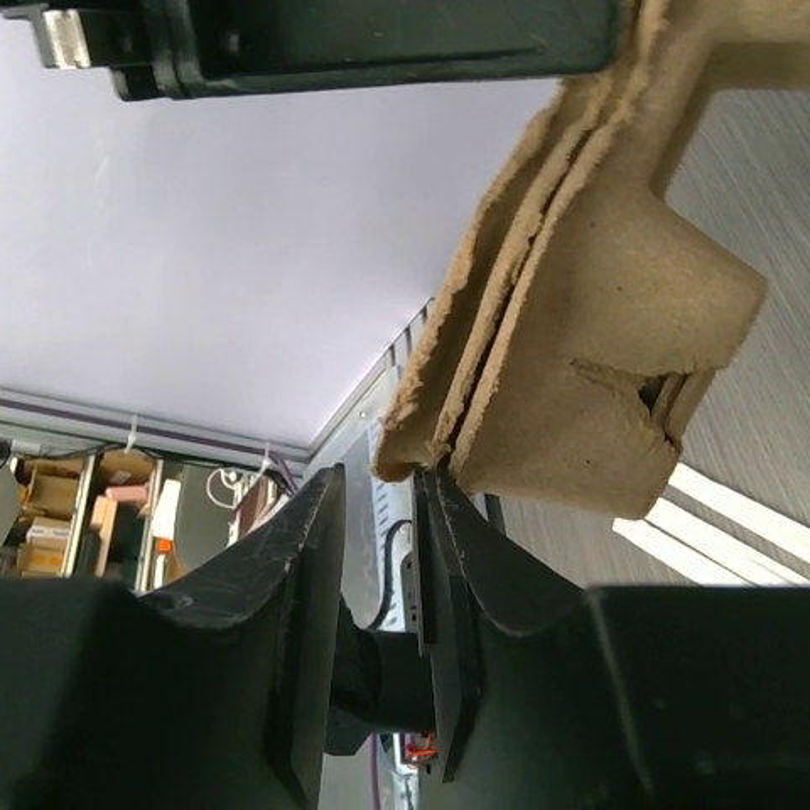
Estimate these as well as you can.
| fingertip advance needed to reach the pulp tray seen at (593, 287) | 3 centimetres. |
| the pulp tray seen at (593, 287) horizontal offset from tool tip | Right by 5 centimetres. |
